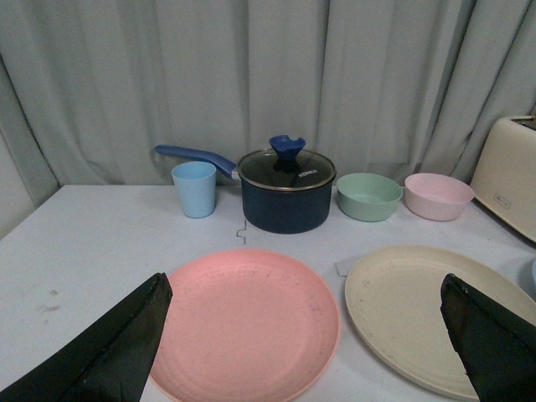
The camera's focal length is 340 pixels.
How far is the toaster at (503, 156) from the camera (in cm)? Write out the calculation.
Real size ≈ 18.3 cm
Edge pixels: (503, 118), (503, 220)
Apparent size = 220 − 118 = 102 px
Distance from the camera = focal length × real size / apparent size = 340 × 18.3 / 102 = 61.0 cm
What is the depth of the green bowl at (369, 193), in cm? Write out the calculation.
Real size ≈ 11.2 cm
Edge pixels: (338, 197), (400, 197)
Apparent size = 400 − 338 = 62 px
Distance from the camera = focal length × real size / apparent size = 340 × 11.2 / 62 = 61.4 cm
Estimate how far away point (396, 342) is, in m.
0.370
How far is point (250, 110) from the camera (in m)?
0.593
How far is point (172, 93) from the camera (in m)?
0.572
